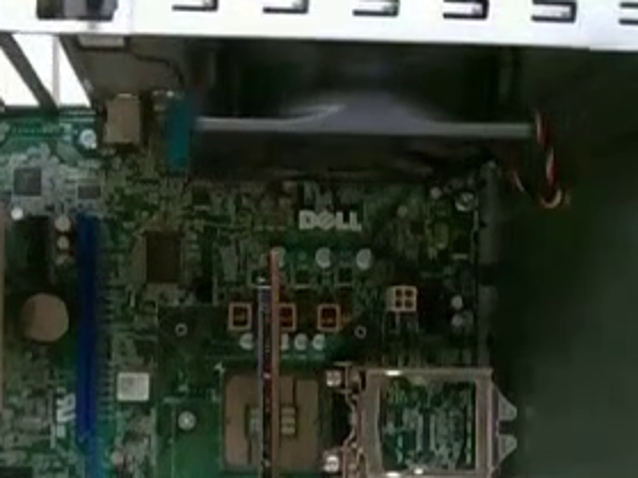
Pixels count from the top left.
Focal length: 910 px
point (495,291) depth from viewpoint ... 0.397 meters
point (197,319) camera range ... 0.373 meters
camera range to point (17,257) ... 0.362 meters
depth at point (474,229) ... 0.393 meters
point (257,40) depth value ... 0.227 meters
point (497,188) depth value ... 0.399 meters
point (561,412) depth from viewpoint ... 0.323 meters
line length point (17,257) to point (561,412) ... 0.218 meters
